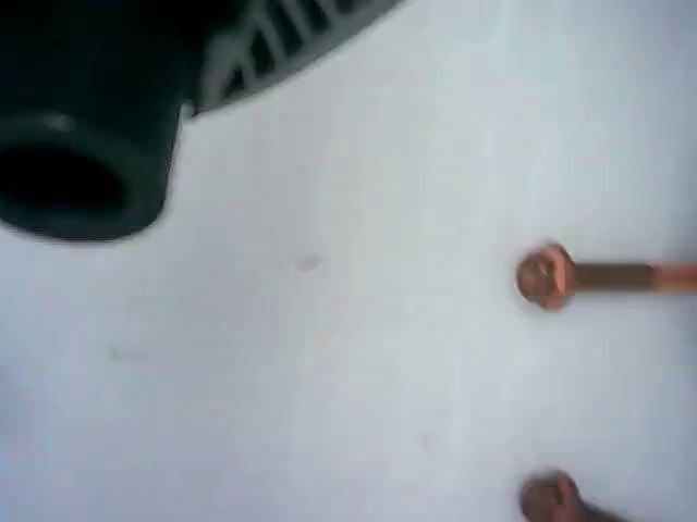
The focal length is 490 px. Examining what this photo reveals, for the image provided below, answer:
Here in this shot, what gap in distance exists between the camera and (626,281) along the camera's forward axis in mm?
257

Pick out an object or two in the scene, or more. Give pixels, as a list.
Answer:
- black sleeve [82, 163]

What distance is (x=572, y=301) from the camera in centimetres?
26.6
